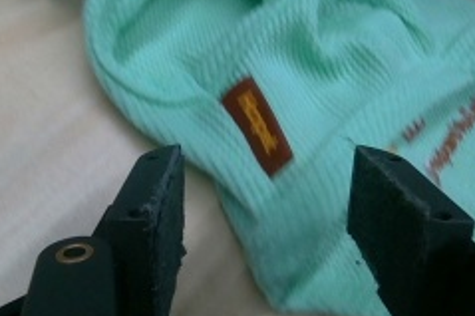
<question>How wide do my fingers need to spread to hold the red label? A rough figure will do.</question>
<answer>To fit around the red label, the fingers should spread 11 mm.</answer>
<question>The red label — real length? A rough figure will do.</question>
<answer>The longest visible dimension of the red label is 30 mm.</answer>
